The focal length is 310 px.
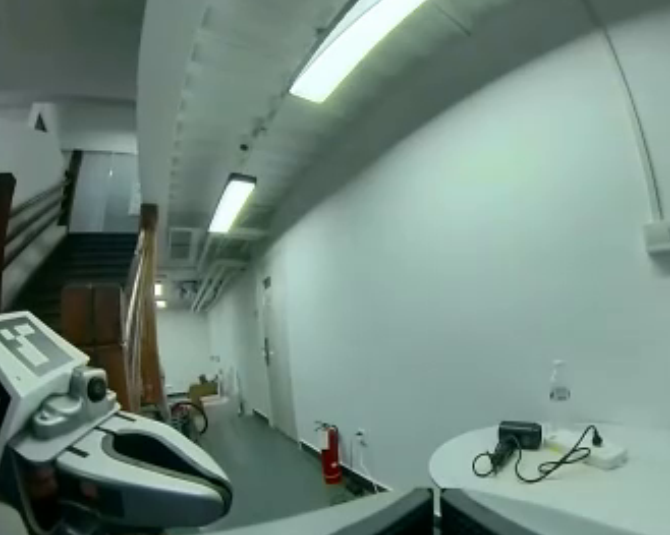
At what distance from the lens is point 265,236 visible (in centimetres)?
377.1

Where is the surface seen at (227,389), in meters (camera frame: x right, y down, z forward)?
(-1.955, 2.000, 5.241)

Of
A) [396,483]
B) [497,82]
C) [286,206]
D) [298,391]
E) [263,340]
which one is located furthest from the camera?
[263,340]

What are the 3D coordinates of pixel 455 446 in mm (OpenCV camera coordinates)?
(318, 506, 726)

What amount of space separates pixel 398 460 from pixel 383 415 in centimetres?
27.7

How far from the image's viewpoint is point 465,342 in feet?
3.834

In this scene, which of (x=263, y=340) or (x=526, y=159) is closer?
(x=526, y=159)

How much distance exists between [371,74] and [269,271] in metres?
2.352

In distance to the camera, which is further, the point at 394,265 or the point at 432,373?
the point at 394,265

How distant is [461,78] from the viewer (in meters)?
1.334

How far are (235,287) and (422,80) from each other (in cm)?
423.4

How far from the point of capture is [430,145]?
1.468 meters

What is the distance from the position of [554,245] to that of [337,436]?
6.412ft

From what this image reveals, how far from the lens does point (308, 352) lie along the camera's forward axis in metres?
2.598

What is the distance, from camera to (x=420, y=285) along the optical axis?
144.3cm

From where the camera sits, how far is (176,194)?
3.023m

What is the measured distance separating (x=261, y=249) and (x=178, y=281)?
1881 millimetres

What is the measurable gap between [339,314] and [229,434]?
266.6 centimetres

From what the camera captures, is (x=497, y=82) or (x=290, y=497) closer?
(x=497, y=82)

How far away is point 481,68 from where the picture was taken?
1.229 m

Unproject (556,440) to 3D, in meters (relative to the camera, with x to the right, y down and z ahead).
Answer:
(0.550, 0.435, 0.560)

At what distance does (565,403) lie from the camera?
0.652m

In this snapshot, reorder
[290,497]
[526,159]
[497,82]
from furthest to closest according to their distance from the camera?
[290,497]
[497,82]
[526,159]
